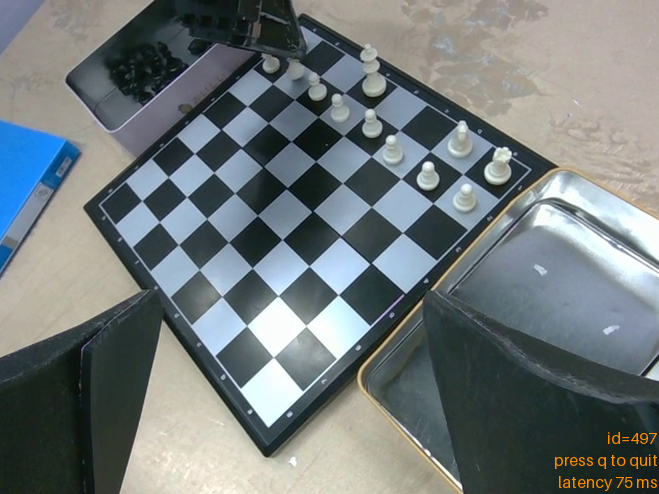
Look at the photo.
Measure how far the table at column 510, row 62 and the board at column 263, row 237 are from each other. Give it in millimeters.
254 millimeters
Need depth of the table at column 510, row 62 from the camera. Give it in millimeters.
387 millimeters
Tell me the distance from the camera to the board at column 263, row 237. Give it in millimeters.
348 millimeters
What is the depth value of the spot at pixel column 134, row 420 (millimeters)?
119 millimeters
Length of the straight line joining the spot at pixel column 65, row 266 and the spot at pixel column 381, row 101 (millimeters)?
319 millimeters
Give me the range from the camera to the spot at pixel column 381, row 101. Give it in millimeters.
376 millimeters
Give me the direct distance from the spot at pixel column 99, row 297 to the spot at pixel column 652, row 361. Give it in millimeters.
406 millimeters
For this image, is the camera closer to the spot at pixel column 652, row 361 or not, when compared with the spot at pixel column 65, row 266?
yes
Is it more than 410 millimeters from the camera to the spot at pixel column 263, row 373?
no
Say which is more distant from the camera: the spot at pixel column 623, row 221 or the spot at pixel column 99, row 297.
the spot at pixel column 99, row 297
